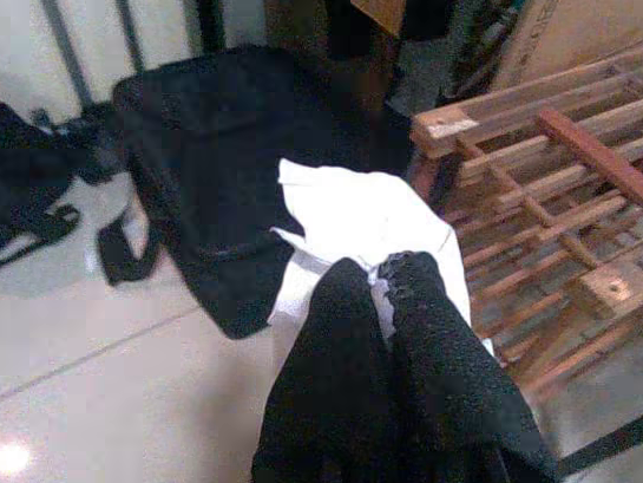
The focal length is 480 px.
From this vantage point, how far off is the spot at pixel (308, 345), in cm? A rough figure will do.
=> 7 cm
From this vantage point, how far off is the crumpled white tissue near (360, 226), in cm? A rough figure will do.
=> 11 cm
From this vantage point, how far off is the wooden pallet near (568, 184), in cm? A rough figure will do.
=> 39 cm
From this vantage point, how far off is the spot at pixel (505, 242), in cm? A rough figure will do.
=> 55 cm
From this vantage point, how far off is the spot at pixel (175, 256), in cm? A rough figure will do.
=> 71 cm
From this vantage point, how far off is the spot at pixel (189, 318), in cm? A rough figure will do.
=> 75 cm
